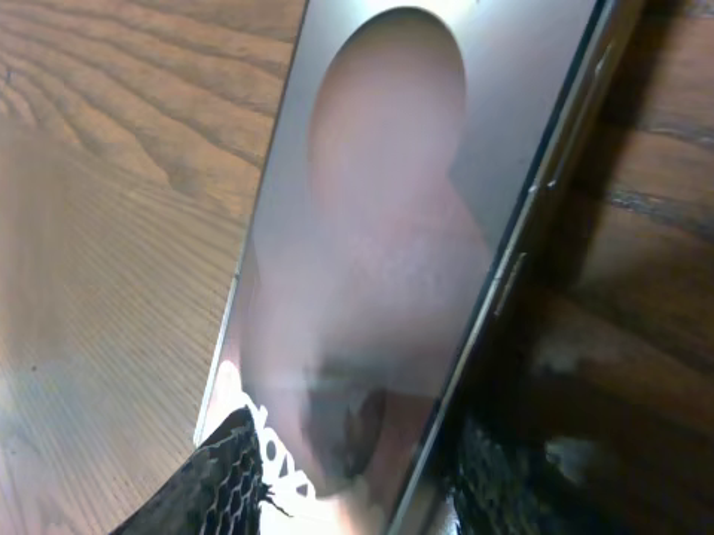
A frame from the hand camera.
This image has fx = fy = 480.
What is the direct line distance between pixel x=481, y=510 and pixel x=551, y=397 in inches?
0.9 inches

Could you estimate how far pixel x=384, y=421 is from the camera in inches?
3.7 inches

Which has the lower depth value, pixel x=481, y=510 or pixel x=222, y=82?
pixel x=481, y=510

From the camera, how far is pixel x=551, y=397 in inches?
3.4 inches

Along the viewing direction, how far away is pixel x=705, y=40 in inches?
2.8 inches

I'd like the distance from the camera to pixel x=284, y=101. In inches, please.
4.6 inches

